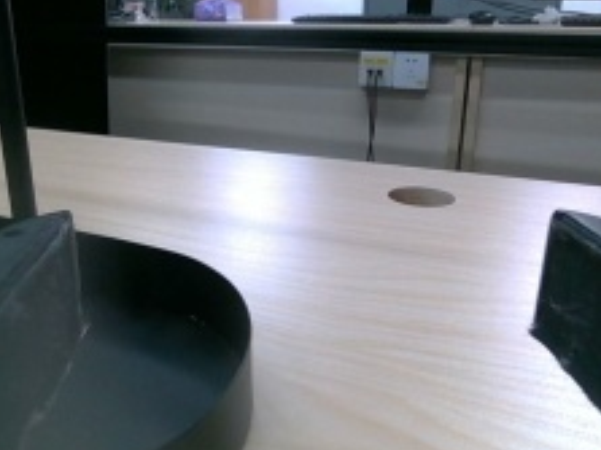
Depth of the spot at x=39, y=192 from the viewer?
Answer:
roughly 447 mm
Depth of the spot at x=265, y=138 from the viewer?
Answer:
roughly 1621 mm
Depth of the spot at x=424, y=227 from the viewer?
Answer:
roughly 388 mm
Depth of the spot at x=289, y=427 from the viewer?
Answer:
roughly 203 mm
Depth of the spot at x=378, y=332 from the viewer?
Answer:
roughly 264 mm
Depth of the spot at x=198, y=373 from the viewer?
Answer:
roughly 224 mm
